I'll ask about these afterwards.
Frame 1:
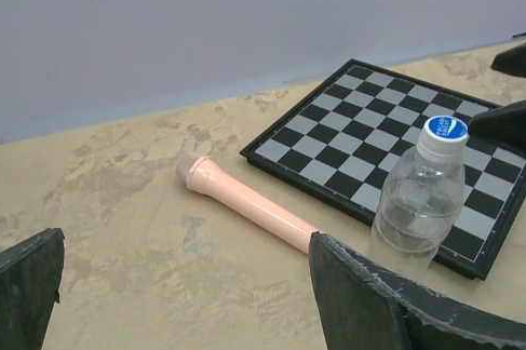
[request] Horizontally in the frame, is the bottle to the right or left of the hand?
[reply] right
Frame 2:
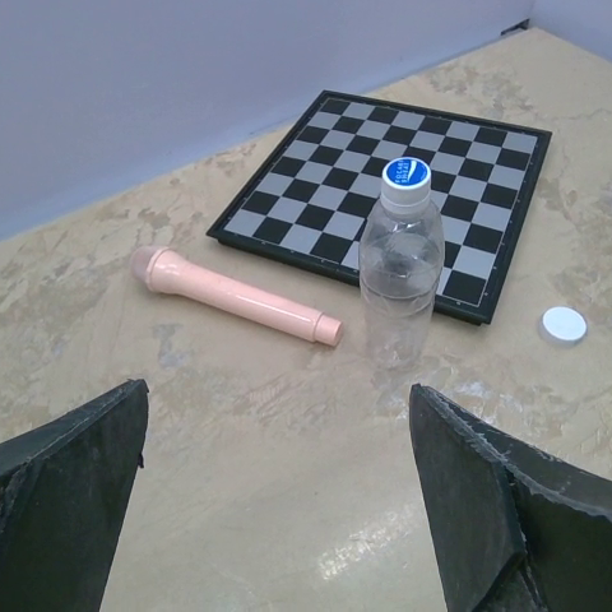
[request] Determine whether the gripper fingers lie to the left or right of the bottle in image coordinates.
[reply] left
